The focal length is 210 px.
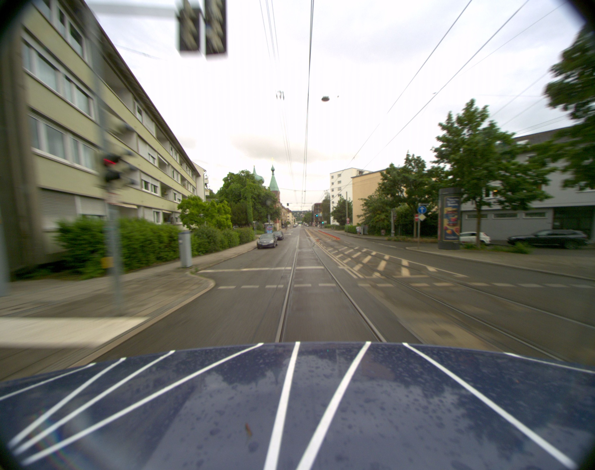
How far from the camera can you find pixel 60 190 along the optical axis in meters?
8.50

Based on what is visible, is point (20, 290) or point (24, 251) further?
point (24, 251)

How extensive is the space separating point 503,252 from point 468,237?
282 inches

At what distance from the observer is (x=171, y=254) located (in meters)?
11.6

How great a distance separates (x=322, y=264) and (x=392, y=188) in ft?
62.2

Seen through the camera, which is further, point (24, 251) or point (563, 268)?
point (563, 268)

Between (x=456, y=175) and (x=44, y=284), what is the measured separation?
25782mm

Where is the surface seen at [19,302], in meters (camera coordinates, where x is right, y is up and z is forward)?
(-6.99, -1.63, 5.24)

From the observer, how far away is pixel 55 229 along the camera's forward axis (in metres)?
8.23

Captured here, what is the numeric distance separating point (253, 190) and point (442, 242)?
44.0 metres

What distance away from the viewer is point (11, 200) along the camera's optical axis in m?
6.95

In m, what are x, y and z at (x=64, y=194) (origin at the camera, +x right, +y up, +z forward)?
(-9.64, 1.77, 8.59)

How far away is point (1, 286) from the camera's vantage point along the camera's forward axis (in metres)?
5.16

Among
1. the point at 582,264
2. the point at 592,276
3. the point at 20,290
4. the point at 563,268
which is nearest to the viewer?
the point at 20,290

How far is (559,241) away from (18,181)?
111 ft

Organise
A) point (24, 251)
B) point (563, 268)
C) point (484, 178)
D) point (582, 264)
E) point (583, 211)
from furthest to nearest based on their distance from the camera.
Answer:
point (583, 211)
point (484, 178)
point (582, 264)
point (563, 268)
point (24, 251)

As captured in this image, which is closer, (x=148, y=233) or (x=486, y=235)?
(x=148, y=233)

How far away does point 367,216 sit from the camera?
40249 millimetres

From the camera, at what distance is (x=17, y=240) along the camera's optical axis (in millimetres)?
7082

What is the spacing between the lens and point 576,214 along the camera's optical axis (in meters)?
21.1

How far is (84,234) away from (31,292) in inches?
83.7

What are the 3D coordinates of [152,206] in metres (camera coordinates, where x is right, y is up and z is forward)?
(-12.74, 2.70, 18.19)

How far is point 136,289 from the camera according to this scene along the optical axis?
640 centimetres
